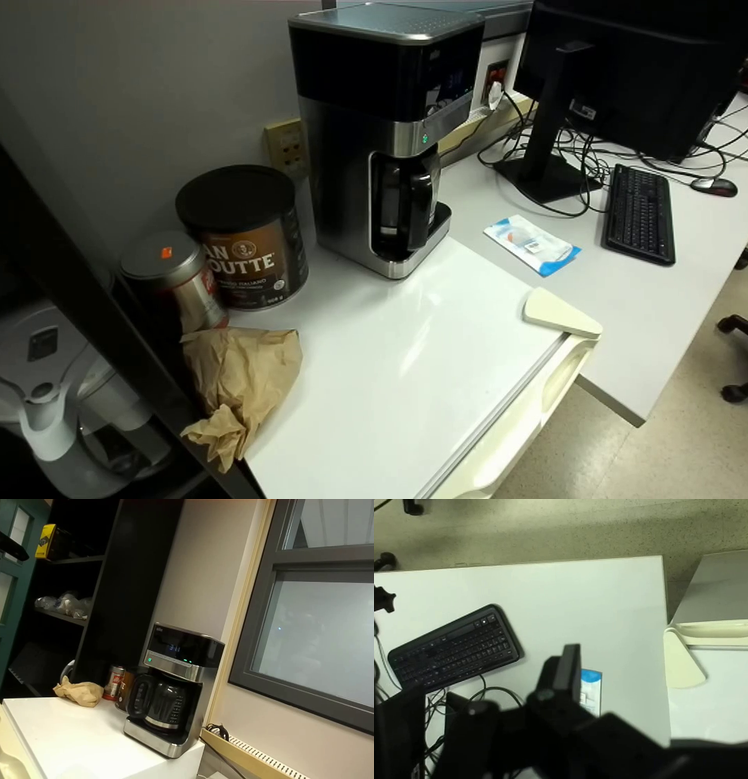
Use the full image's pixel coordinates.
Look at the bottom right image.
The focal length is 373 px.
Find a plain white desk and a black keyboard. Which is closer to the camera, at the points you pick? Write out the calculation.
Plain white desk: at (613, 597), depth ≈ 84.2 cm
Black keyboard: at (455, 647), depth ≈ 106.2 cm
Depths: 84.2 < 106.2
Closer to the camera: plain white desk
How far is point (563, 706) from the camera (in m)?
0.110
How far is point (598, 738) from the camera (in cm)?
8.9
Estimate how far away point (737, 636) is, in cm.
64.4
